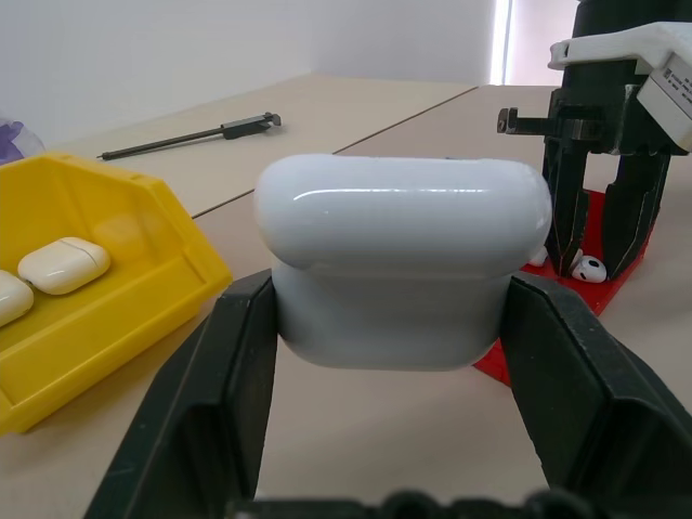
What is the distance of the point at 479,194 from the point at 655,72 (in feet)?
0.45

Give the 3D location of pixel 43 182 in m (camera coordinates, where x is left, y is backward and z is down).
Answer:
(0.201, -0.279, -0.051)

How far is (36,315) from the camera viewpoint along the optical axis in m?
0.25

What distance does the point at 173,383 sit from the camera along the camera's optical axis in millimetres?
64

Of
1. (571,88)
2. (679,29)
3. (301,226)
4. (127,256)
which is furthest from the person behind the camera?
(127,256)

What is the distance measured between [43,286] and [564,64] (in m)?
0.31

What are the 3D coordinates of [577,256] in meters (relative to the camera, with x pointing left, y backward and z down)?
(-0.122, -0.222, -0.002)

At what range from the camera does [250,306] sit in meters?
0.08

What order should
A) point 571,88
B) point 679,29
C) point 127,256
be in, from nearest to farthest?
point 679,29
point 571,88
point 127,256

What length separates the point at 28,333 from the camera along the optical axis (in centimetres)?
23.7

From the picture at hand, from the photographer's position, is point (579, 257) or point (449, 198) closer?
point (449, 198)

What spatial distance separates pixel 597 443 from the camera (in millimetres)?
62

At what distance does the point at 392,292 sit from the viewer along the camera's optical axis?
8.4 cm

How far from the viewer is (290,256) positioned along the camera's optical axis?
7.4 cm

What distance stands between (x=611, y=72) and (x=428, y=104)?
45.3cm

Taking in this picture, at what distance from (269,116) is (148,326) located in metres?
0.42

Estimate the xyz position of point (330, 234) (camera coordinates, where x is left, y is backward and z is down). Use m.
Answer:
(0.003, -0.072, -0.004)

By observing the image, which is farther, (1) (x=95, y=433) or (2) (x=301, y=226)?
(1) (x=95, y=433)

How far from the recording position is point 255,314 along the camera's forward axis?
0.08m

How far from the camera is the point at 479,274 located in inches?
3.01

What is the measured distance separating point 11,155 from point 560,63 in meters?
0.47

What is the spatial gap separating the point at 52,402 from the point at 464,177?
0.19m
